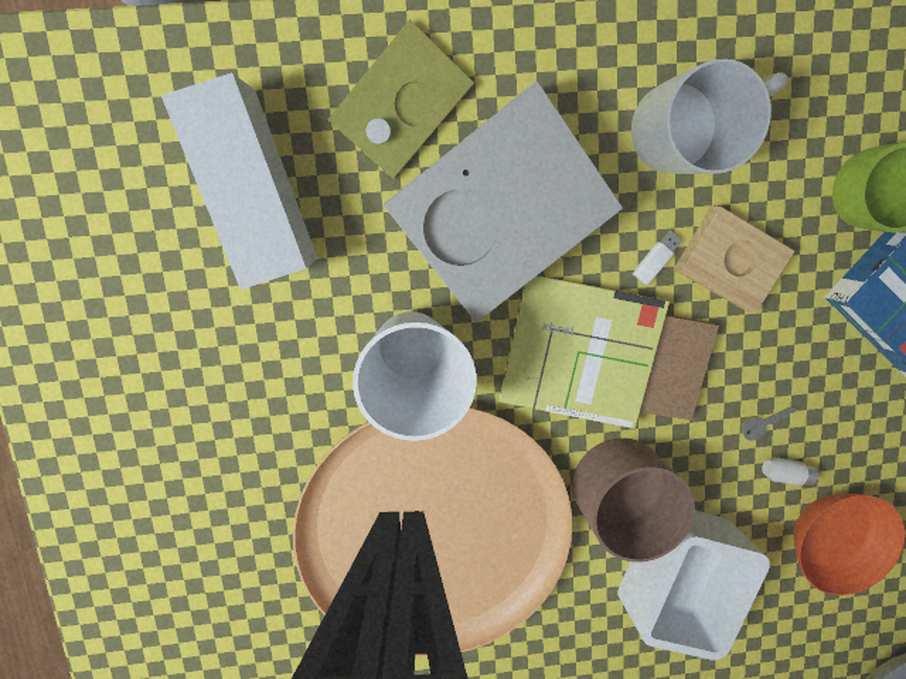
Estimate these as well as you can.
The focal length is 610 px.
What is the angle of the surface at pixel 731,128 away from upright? 2°
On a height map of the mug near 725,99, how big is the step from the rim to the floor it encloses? 6.4 cm
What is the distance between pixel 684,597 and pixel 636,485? 12.3 cm
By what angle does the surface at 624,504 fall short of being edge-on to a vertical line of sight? 90°
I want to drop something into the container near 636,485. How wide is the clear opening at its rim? 7.6 cm
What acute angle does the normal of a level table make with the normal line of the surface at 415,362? 0°
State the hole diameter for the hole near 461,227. 5.0 cm
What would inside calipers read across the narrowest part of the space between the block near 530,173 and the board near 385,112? 0.9 cm
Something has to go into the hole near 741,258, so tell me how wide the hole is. 2.8 cm
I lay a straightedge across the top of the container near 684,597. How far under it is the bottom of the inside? 4.8 cm
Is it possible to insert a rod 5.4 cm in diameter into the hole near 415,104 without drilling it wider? no
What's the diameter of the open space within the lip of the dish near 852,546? 9.5 cm
